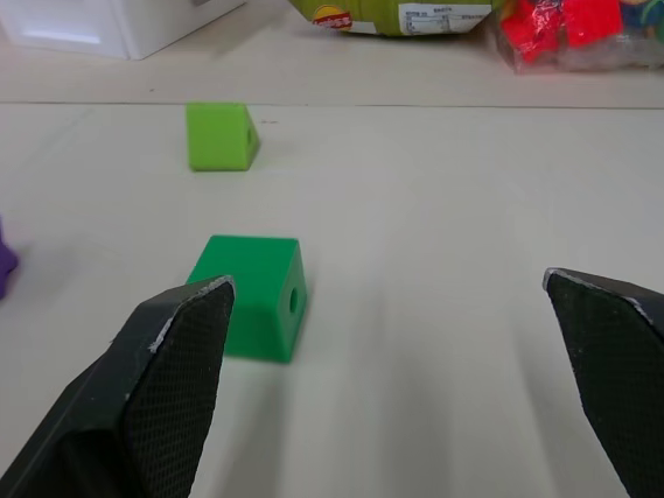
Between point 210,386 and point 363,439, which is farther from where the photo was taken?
point 363,439

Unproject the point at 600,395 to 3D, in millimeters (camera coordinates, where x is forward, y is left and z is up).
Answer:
(81, -49, -27)

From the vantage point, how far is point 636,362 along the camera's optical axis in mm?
69

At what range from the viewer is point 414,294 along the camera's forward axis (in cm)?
15.5

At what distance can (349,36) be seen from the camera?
39.5 centimetres

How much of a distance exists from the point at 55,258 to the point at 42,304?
27mm

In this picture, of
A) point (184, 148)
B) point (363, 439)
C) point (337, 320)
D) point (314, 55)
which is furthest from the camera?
point (314, 55)

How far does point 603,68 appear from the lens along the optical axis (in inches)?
12.01

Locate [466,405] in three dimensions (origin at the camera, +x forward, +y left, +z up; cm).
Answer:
(12.3, -3.6, -4.3)

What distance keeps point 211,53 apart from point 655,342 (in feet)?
1.278

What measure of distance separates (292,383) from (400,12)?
0.985 ft

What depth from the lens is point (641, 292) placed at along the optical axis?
0.075 metres

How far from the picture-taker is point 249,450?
0.118 m

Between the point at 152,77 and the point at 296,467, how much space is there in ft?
1.046

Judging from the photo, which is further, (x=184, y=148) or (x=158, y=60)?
(x=158, y=60)

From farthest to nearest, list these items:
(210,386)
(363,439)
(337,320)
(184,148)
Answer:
(184,148), (337,320), (363,439), (210,386)

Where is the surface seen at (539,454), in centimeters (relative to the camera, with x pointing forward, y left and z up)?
(11.0, -5.1, -5.1)

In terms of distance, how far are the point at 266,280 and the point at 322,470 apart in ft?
0.170

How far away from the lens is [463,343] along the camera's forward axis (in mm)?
138

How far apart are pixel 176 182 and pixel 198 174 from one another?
0.012m

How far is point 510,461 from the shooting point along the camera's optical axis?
0.110 m

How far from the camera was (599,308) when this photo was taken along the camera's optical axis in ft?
0.262

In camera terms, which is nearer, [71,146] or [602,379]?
[602,379]
